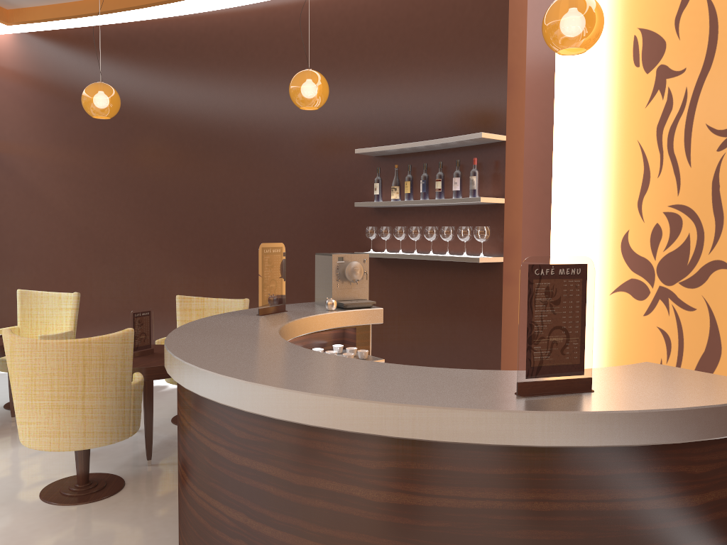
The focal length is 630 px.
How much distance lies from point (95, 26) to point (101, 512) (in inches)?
213

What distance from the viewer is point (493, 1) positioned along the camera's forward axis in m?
4.55

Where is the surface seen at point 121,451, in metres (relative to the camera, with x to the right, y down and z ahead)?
(-1.73, 1.28, 4.50)

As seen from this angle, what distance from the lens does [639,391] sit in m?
1.93

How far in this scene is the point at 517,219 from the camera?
461 cm

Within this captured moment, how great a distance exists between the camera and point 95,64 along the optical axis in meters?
6.87

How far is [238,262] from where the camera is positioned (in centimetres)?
639

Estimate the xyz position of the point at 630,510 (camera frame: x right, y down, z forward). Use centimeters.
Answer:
(76, 68, 179)

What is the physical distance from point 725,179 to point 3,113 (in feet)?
24.0

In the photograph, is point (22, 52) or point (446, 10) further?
point (22, 52)

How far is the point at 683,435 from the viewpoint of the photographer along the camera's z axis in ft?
5.76

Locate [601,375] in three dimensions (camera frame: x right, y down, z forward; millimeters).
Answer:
(810, 351, 2141)

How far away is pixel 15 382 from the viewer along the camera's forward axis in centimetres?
351

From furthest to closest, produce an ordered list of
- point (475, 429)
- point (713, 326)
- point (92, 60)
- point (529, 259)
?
1. point (92, 60)
2. point (713, 326)
3. point (529, 259)
4. point (475, 429)

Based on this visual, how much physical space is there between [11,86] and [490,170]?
5748 mm

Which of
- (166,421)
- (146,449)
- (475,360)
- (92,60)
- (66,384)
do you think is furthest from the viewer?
(92,60)

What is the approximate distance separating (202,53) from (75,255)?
8.81 ft

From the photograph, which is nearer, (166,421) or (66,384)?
(66,384)

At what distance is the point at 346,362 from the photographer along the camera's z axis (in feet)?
7.60

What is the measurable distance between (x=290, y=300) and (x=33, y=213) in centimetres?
339

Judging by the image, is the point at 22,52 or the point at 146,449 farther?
the point at 22,52

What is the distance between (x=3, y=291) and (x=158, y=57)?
332cm

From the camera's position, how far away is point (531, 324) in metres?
1.87
